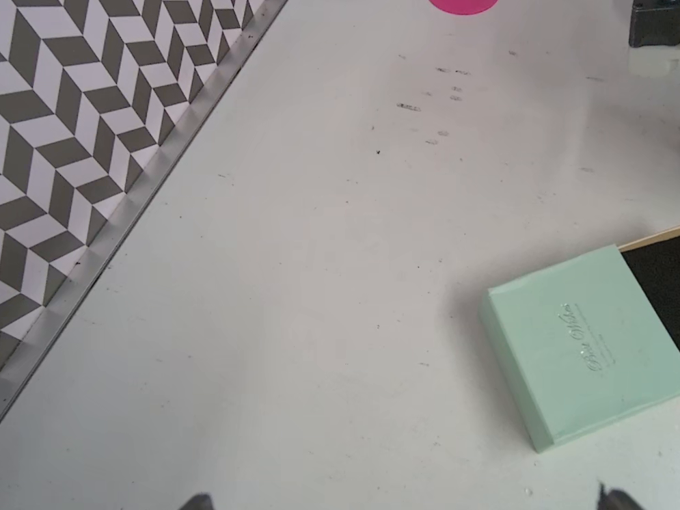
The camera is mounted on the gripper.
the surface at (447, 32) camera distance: 16.6 inches
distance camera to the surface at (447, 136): 14.5 inches
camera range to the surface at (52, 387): 12.8 inches
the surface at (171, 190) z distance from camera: 15.0 inches
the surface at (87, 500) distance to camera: 11.3 inches
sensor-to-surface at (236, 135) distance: 15.7 inches
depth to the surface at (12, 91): 11.7 inches
